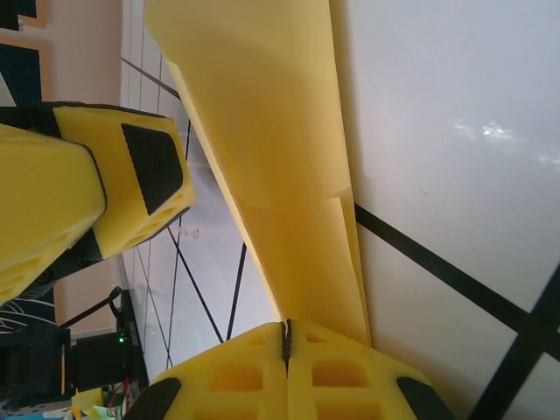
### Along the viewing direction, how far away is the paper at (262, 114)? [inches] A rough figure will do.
4

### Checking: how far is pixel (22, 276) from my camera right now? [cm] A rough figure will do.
9

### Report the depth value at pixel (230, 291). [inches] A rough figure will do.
6

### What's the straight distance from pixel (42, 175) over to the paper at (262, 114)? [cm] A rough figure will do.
6

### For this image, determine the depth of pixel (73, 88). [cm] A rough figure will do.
54

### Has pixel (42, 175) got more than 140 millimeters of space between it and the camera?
no

